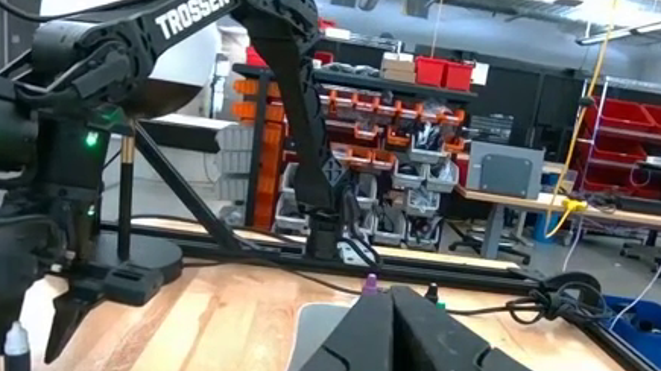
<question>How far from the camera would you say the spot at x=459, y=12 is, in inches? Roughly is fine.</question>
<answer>About 191 in from the camera.</answer>
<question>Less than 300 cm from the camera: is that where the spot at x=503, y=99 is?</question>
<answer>no</answer>
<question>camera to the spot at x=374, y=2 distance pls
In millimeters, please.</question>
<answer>4891 mm from the camera.</answer>
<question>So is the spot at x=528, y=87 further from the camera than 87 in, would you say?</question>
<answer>yes</answer>
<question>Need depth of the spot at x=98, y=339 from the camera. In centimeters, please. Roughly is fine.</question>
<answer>I'd estimate 48 cm.</answer>
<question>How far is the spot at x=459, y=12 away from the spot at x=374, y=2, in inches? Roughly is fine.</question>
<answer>About 33 in, straight-line.</answer>
